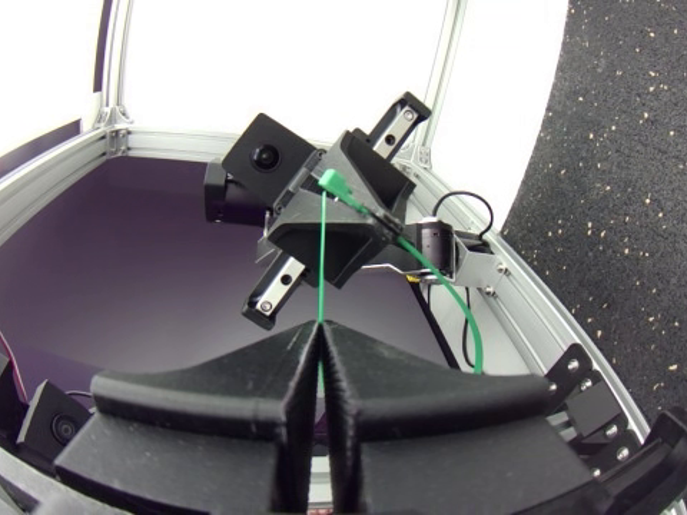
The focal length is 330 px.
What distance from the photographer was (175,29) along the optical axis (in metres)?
0.52

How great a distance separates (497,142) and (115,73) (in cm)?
81.2

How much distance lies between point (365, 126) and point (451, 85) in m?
0.23

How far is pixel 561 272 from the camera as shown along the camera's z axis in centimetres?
33.6

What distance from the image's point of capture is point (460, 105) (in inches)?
23.63

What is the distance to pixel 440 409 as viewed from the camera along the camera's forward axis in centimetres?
4.0

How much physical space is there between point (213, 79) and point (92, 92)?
0.965ft

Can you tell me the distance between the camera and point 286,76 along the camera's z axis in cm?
64.0

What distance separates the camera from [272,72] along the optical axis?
24.77 inches

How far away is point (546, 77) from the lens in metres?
0.35

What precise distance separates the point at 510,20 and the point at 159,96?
763 millimetres

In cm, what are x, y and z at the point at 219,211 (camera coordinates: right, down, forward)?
(-10.7, -4.0, 26.7)

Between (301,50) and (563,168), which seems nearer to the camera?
(563,168)

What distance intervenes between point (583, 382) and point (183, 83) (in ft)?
2.89

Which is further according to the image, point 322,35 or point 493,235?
point 322,35

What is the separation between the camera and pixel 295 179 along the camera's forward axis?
0.19m

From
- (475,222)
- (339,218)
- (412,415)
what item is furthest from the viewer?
(475,222)

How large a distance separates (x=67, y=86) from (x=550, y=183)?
854 millimetres

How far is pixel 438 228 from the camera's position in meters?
0.40

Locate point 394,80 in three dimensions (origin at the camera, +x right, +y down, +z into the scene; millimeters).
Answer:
(124, -411, 676)

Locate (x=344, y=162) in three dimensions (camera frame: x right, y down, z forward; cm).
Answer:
(0.1, -4.1, 13.7)

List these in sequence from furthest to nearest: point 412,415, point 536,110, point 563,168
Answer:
point 536,110, point 563,168, point 412,415

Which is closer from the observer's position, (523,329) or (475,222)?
(523,329)
